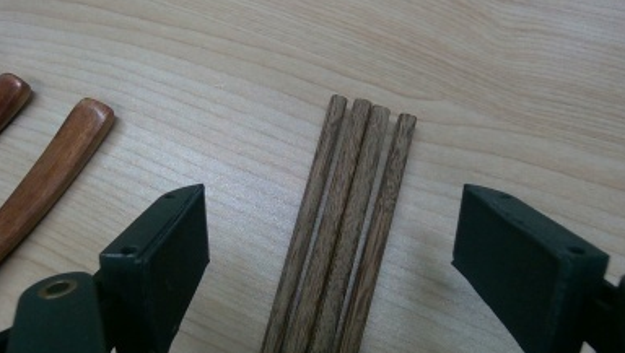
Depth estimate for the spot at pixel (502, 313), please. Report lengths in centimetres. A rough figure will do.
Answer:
Around 8 centimetres.
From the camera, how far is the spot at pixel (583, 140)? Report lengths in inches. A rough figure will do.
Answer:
The spot at pixel (583, 140) sits about 5 inches away.
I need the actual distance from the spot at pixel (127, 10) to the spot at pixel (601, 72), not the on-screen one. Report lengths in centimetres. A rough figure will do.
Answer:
About 21 centimetres, straight-line.
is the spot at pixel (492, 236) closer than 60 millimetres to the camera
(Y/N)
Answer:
N.
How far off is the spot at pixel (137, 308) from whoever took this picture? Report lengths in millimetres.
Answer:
Depth: 60 millimetres.
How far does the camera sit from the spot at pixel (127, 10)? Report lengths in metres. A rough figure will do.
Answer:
The spot at pixel (127, 10) sits about 0.16 metres away.
